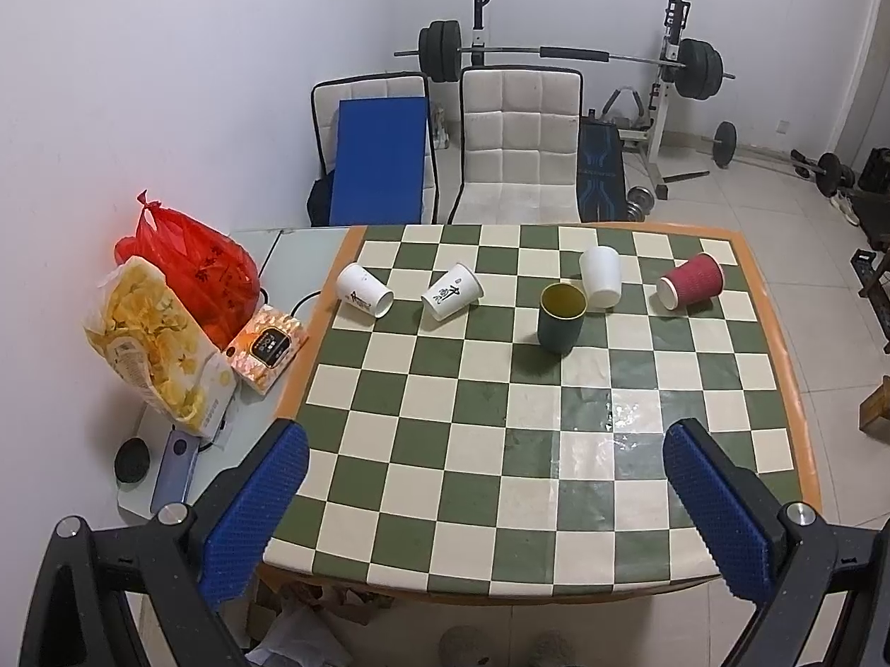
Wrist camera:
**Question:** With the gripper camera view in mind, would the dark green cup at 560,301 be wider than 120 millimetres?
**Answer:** no

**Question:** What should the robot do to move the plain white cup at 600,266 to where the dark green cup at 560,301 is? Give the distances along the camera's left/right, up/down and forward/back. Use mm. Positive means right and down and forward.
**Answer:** [-82, 60, -66]

